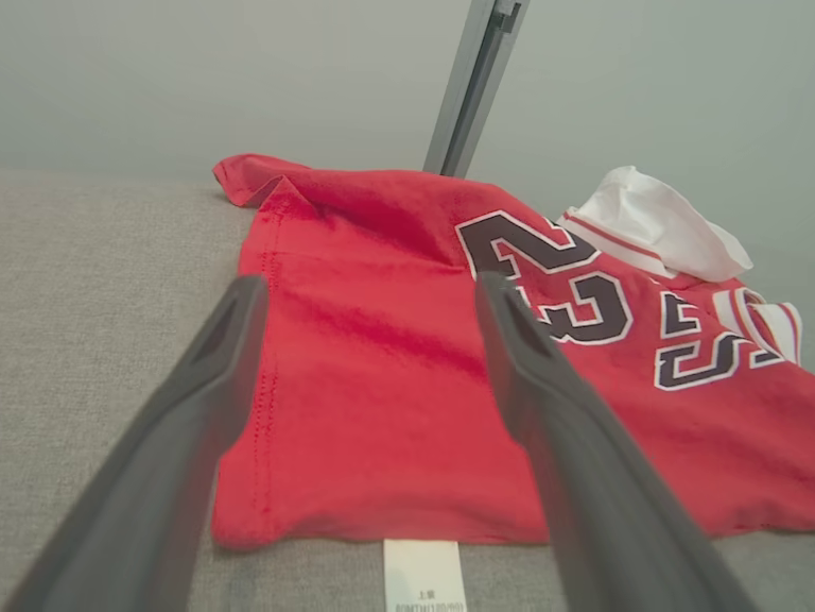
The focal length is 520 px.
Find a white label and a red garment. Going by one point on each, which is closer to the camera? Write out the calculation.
White label: pixel (425, 583), depth ≈ 16.5 cm
Red garment: pixel (377, 456), depth ≈ 19.4 cm
Depths: 16.5 < 19.4
Closer to the camera: white label
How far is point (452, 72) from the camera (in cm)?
65.0
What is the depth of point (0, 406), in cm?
18.1
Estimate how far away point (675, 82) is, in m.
0.718
